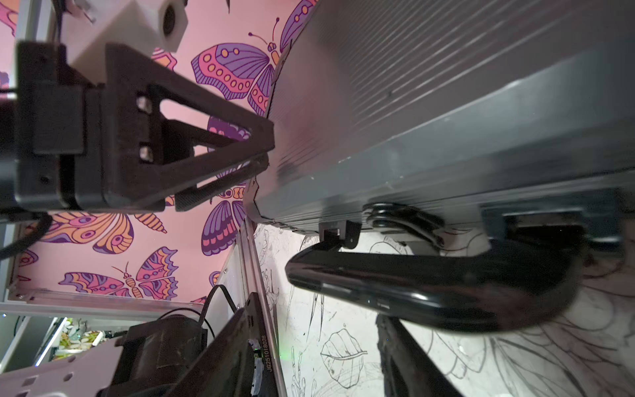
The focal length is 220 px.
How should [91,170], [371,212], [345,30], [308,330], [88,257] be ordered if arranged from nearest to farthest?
[91,170] < [371,212] < [345,30] < [308,330] < [88,257]

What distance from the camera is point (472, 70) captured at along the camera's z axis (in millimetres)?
69

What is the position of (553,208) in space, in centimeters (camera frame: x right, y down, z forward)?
(8.8, 0.5, 8.1)

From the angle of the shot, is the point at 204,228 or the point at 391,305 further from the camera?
the point at 204,228

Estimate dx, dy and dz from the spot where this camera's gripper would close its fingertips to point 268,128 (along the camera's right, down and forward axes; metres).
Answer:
(-0.027, -0.088, 0.039)

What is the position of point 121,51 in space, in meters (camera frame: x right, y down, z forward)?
(-0.084, -0.059, 0.098)

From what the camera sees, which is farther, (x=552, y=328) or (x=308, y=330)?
(x=308, y=330)

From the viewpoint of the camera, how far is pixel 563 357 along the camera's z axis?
99 millimetres

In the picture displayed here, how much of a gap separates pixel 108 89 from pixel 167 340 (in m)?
0.238

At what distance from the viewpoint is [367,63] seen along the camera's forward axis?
0.390 feet

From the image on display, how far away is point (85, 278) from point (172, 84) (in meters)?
0.609

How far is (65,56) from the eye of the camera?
0.324 feet

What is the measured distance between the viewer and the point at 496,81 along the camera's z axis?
0.062 m

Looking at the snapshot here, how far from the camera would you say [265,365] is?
0.279 meters

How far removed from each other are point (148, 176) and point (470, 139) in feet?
0.414

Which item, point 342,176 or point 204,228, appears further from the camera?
point 204,228

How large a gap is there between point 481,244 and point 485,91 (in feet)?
0.349

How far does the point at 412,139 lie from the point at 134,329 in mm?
321

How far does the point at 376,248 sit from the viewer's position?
0.200m

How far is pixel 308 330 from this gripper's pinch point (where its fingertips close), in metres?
0.173

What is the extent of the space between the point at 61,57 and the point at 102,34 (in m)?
0.040

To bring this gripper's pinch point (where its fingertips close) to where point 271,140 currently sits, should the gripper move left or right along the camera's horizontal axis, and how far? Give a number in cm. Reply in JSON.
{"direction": "left", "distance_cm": 2.5}

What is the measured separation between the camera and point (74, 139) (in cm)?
9.1

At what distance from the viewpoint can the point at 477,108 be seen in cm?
6.5

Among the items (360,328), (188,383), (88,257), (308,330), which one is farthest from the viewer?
(88,257)

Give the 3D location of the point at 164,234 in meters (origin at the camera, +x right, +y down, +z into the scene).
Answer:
(-0.337, 0.084, 0.510)

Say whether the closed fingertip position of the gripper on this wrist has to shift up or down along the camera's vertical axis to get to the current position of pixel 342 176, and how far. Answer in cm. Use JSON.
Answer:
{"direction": "up", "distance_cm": 6.0}
